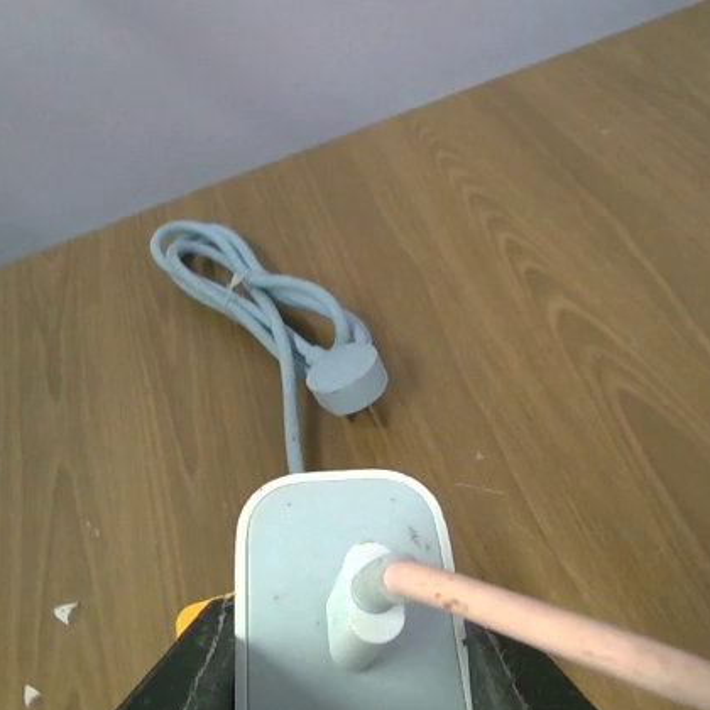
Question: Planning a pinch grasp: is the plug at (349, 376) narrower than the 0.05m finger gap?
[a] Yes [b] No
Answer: a

